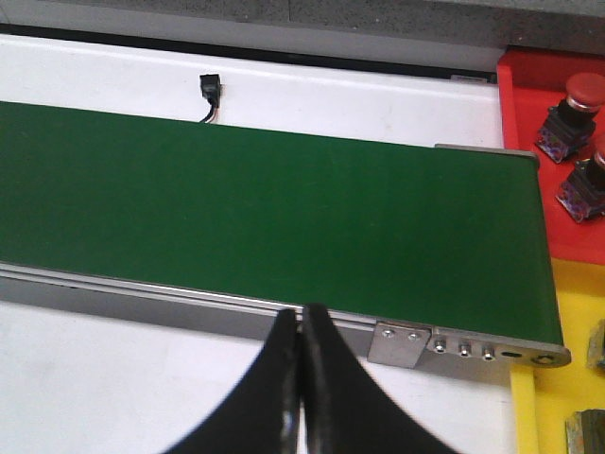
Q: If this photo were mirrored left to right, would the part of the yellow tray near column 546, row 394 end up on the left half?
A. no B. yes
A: B. yes
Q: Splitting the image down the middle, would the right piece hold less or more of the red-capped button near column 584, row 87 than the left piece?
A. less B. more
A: B. more
